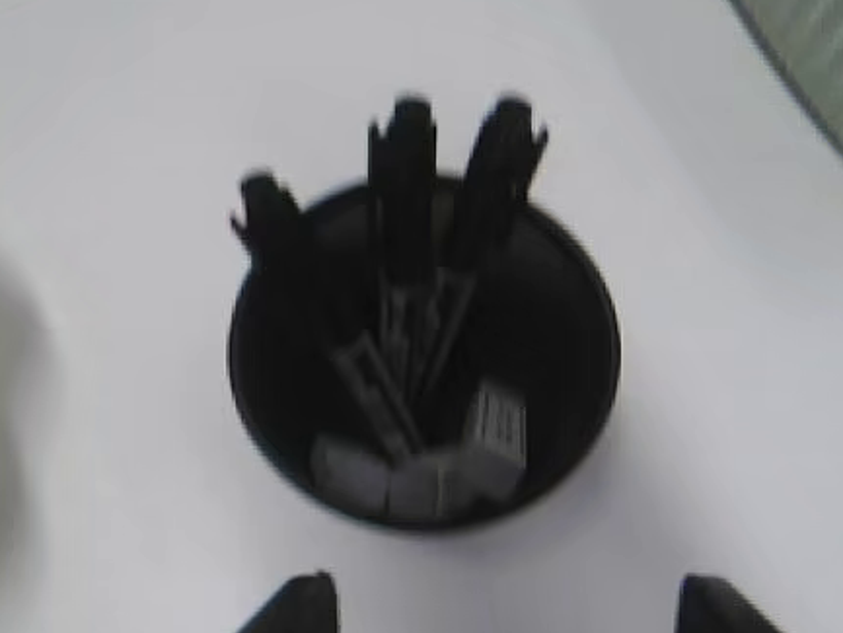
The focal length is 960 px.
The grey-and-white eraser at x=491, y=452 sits 21 centimetres from the camera.
